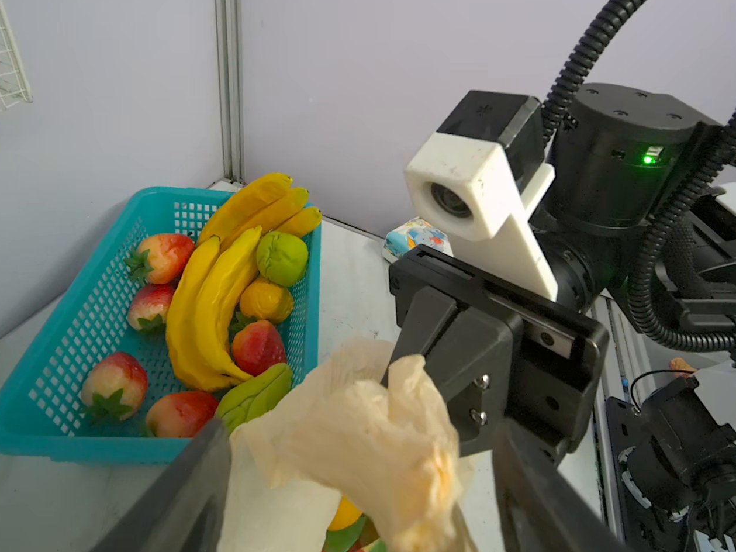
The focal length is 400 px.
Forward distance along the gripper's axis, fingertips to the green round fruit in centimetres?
Roughly 36.5 cm ahead of the tips.
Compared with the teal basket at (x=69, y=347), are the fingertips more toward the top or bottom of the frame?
The fingertips are closer to the bottom edge than the teal basket at (x=69, y=347).
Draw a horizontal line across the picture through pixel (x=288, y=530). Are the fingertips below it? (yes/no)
No.
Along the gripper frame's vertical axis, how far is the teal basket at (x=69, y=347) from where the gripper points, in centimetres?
Move 19.9 cm down.
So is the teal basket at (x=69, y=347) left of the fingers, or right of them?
Confirmed: left.
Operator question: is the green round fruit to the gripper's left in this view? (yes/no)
Yes.
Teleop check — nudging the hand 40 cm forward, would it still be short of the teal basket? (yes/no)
No.
